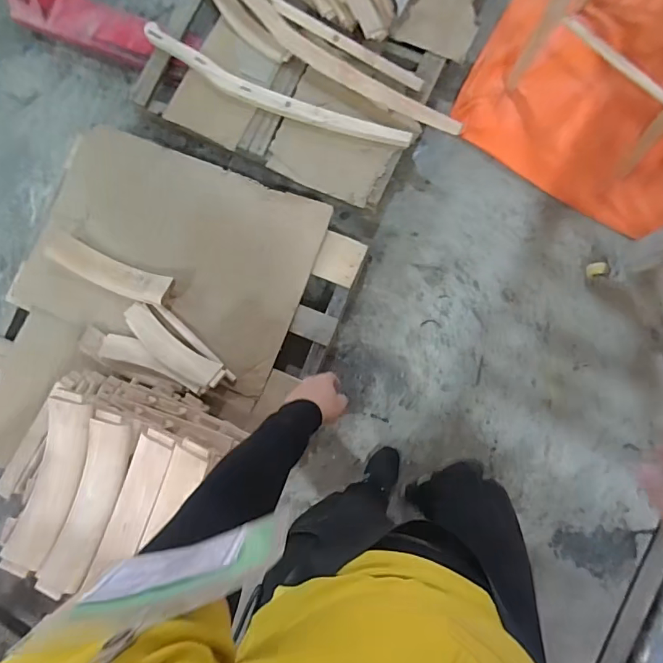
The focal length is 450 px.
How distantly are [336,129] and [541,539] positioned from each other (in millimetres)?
1345

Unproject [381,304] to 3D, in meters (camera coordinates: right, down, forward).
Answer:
(0.156, -0.083, 1.398)

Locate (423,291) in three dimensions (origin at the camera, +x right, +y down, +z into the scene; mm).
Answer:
(287, -125, 1409)

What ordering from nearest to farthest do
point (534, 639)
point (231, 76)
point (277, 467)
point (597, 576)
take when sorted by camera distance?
point (277, 467)
point (534, 639)
point (597, 576)
point (231, 76)

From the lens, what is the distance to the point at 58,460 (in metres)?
0.942

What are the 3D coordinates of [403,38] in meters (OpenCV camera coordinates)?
(0.241, -0.980, 1.508)

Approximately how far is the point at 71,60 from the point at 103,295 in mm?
987

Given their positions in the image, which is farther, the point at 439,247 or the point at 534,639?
the point at 439,247

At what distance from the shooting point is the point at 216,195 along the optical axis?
4.554 feet

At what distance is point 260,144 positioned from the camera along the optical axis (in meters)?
1.411

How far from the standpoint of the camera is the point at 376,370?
1391 millimetres

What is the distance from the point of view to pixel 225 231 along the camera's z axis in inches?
54.49

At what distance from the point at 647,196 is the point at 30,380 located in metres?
2.006

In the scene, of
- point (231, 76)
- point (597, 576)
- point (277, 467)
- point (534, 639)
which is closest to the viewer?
point (277, 467)

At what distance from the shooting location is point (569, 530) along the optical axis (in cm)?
126.1

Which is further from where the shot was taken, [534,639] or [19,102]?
[19,102]

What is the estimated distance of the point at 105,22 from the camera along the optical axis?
155.3 cm

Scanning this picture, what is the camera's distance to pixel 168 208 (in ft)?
4.583

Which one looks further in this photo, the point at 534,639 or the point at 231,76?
the point at 231,76

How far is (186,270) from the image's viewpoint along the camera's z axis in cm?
137.5

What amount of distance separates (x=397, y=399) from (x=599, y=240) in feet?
2.646

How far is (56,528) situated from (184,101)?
1.272 metres

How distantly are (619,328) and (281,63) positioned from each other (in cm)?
133.1
